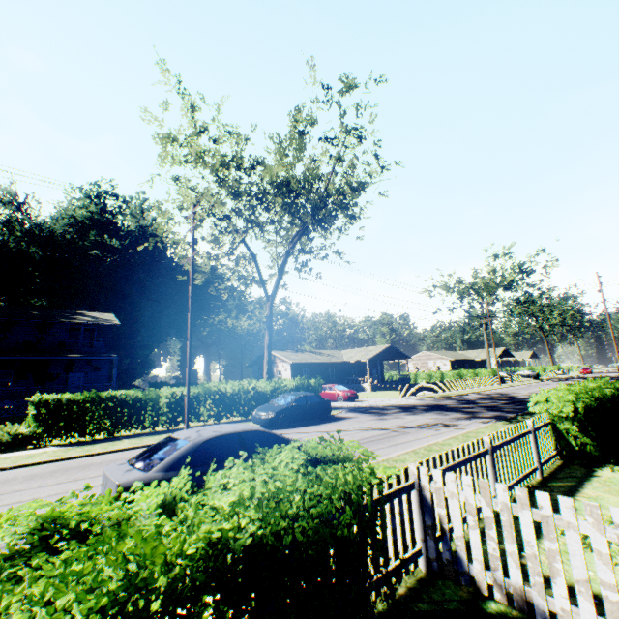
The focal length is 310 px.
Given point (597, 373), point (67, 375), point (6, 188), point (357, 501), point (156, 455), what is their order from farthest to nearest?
point (597, 373), point (6, 188), point (67, 375), point (156, 455), point (357, 501)

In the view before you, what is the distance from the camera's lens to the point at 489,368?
47312 mm

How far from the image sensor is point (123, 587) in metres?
1.58

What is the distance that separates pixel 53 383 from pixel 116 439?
20.5 m

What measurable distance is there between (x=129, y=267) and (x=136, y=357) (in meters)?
14.3

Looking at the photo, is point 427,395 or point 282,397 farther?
point 427,395

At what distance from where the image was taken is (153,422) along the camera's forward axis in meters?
16.3

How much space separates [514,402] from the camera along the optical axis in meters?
22.3

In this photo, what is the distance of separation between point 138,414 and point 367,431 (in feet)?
38.3

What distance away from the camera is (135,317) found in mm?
48625

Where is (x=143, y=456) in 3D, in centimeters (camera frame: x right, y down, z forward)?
(-305, 270, 570)

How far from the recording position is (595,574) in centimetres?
390

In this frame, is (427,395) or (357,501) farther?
(427,395)

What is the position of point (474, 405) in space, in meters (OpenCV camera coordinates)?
(11.54, 6.73, 21.66)

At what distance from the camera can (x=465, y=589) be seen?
374 centimetres

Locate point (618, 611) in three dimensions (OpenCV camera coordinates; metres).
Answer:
(2.74, 2.68, 2.74)

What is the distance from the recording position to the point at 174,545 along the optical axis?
181 centimetres

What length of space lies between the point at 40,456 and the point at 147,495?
44.2 ft

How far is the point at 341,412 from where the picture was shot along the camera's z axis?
2114 centimetres

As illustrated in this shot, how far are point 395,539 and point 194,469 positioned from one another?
3.39 meters

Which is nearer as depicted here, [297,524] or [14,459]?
[297,524]

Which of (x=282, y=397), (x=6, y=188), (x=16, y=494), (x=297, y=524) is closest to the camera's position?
(x=297, y=524)

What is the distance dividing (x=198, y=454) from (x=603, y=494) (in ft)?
26.2
